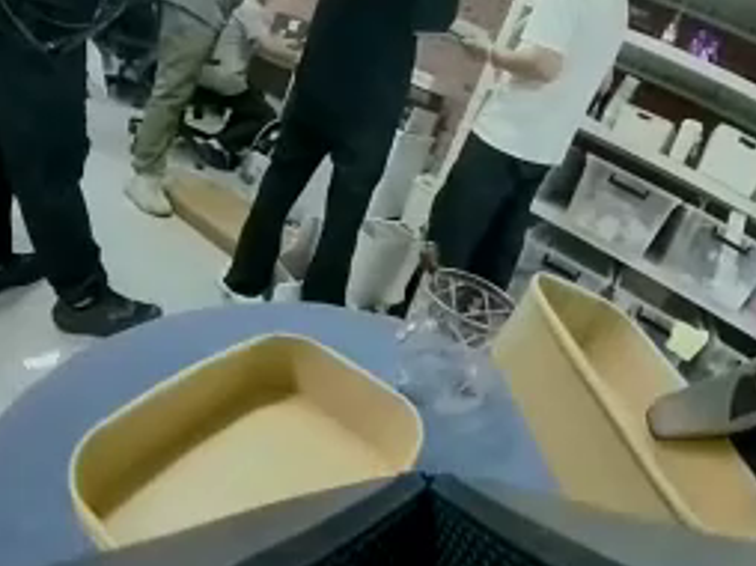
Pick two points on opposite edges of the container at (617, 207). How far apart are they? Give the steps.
Actual span ≈ 37.2 cm
Edges: (579, 190), (659, 230)
Span in the image = √((659 − 579)² + (230 − 190)²) = 89 px
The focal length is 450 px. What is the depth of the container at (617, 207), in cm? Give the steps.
Distance from the camera = focal length × actual span ÷ span in the image = 450 × 37.2 ÷ 89 = 188.1 cm
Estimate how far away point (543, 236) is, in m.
1.982
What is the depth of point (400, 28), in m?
1.146
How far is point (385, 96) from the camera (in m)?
1.236
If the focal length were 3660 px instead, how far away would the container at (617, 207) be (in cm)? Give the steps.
Distance from the camera = focal length × actual span ÷ span in the image = 3660 × 37.2 ÷ 89 = 1529.8 cm
